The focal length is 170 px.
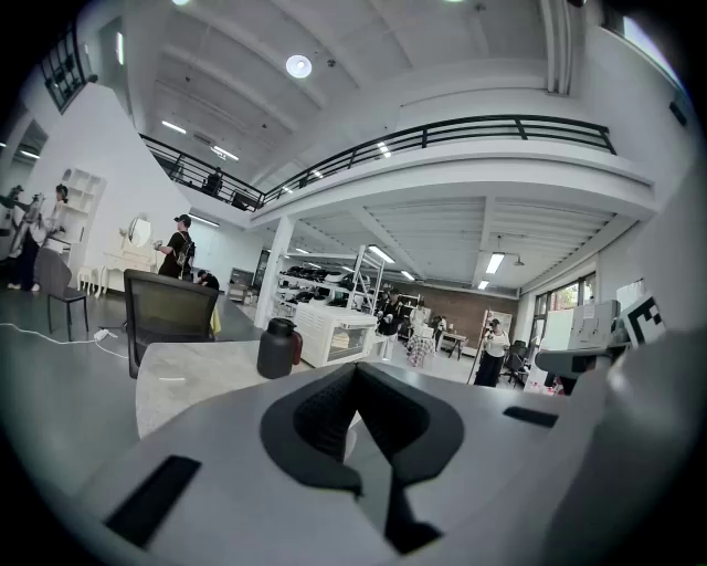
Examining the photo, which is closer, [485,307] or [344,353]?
[344,353]

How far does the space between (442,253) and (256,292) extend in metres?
6.12

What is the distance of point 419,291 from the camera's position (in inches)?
242.12

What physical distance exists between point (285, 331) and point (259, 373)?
0.20 metres

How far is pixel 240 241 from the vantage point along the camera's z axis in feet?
16.64

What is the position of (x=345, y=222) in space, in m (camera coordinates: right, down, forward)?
(-0.177, -1.305, 3.509)

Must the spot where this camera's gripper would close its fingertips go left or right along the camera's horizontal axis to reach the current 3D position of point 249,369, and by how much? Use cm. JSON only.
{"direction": "left", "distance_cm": 40.2}

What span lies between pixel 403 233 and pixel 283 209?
8.564ft

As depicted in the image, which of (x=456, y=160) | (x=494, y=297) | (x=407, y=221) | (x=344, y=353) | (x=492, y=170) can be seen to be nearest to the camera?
(x=344, y=353)

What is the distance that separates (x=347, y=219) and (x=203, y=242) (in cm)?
460.4

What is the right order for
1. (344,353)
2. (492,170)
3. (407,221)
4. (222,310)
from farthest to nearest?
(222,310) → (407,221) → (492,170) → (344,353)

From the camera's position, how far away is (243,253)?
5.24 metres

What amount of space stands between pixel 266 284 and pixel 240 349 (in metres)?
2.71

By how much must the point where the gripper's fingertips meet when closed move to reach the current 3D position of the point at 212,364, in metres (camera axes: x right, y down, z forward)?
(-0.521, 0.245, 0.358)

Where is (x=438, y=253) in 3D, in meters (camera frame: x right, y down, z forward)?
(2.134, -0.733, 3.924)

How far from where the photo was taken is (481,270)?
3625 millimetres

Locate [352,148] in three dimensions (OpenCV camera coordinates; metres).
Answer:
(-0.007, -2.453, 2.577)

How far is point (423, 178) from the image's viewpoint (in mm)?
1513

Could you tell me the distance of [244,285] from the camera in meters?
5.41

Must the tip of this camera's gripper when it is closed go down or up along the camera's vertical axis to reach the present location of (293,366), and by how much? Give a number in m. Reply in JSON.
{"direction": "down", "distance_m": 0.315}

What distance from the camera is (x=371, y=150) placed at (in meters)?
2.31

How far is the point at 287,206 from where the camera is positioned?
10.365ft

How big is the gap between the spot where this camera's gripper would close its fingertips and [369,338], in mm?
896

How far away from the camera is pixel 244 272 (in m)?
5.38

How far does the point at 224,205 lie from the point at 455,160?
531.6 cm

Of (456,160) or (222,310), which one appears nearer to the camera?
(456,160)

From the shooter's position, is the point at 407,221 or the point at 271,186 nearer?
the point at 407,221
